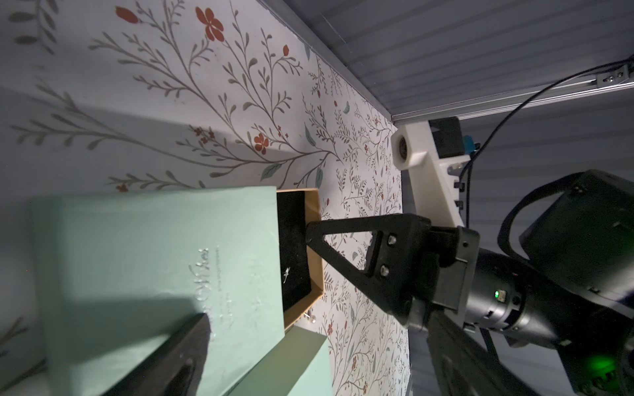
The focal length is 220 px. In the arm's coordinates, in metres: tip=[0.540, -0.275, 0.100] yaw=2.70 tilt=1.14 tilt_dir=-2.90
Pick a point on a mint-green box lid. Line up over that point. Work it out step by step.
Mint-green box lid: at (144, 259)
Where the gripper would land: (246, 306)
Error right in the image ≈ -0.049 m
Error up in the image ≈ 0.028 m
Image right, in the arm's axes = (cos(yaw), sin(yaw)) = (cos(2.70), sin(2.70)) = (-0.904, 0.427)
Image up, in the arm's axes = (-sin(yaw), cos(yaw)) = (-0.427, -0.904)
Move = error right × image right + error up × image up = -0.049 × (-0.904, 0.427) + 0.028 × (-0.427, -0.904) = (0.032, -0.046) m
New position = tip + move = (0.540, -0.275) + (0.032, -0.046) = (0.572, -0.321) m
Distance to move = √(0.032² + (-0.046)²) = 0.056 m
Lined up before the move (within 0.02 m)? 0.056 ≥ 0.02, so no
